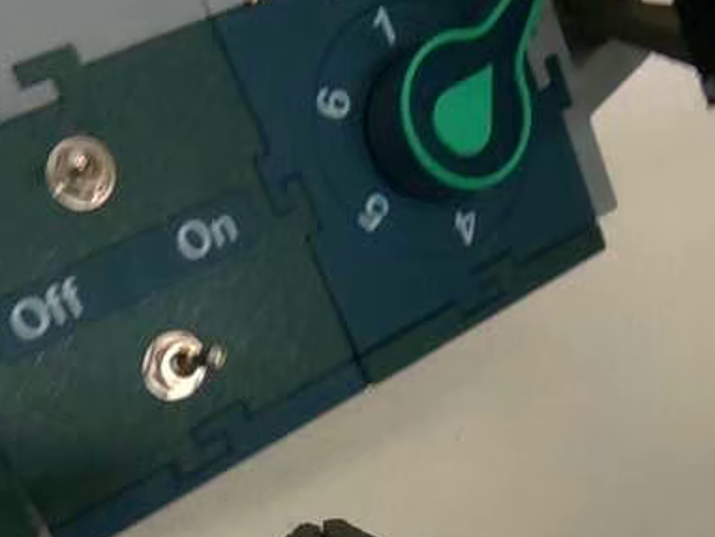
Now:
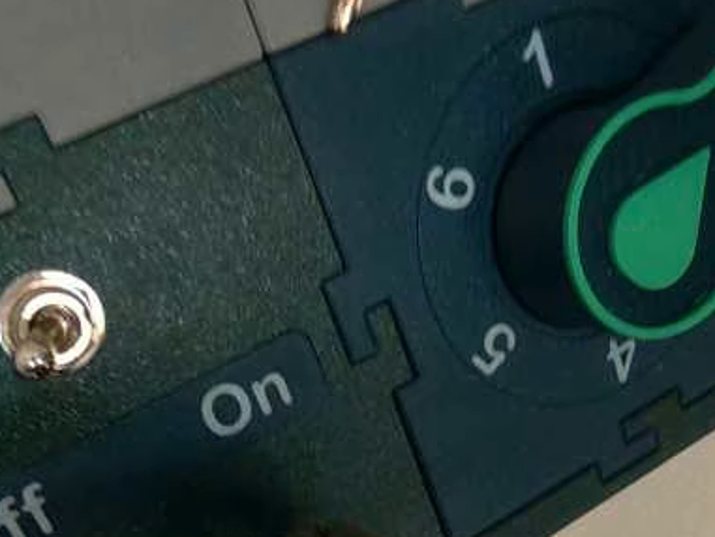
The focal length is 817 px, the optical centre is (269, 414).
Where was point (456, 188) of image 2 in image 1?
[337, 103]
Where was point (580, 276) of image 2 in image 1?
[417, 145]
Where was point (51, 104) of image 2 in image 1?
[80, 38]
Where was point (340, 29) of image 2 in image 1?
[254, 1]
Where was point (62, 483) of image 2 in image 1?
[89, 280]
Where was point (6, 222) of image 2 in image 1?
[54, 109]
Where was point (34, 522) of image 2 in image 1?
[70, 305]
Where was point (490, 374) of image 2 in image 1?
[372, 230]
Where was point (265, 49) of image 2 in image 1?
[209, 13]
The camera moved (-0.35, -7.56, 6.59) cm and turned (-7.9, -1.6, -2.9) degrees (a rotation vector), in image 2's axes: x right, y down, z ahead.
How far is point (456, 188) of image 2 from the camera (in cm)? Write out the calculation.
In image 1: (337, 103)
Lens distortion: small
Corrected for the turn = (337, 103) rotated by (7.9, 1.6, 2.9) degrees = (385, -30)
Shift in y = -30 - 188 = -218 px
Pixels from centre = -30 - 414 = -444 px
Depth = (focal length × move down - pixels from centre × move ahead) / shift = (817 × (-7.56) - (-444) × 6.59) / (-218) = (-6176.52 - (-2925.96)) / (-218) = -3250.56 / (-218) = 14.9 cm
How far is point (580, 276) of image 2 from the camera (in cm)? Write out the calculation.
In image 1: (417, 145)
Lens distortion: small
Corrected for the turn = (417, 145) rotated by (7.9, 1.6, 2.9) degrees = (467, 20)
Shift in y = 20 - 276 = -256 px
Pixels from centre = 20 - 414 = -394 px
Depth = (focal length × move down - pixels from centre × move ahead) / shift = (817 × (-7.56) - (-394) × 6.59) / (-256) = (-6176.52 - (-2596.46)) / (-256) = -3580.06 / (-256) = 14.0 cm
